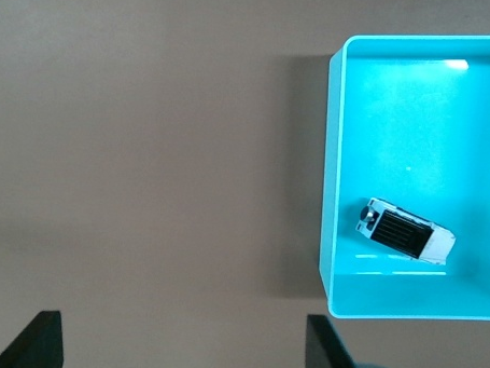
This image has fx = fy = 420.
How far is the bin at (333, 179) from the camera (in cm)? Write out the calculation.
Actual size ≈ 30.4 cm
Edge pixels: (436, 319), (440, 36)
Size in the image = sqrt((440 - 436)^2 + (319 - 36)^2) = 283 px
Depth = focal length * actual size / size in the image = 420 * 30.4 / 283 = 45.1 cm
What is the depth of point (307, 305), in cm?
56.6
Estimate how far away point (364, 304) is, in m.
0.473
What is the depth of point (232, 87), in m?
0.514
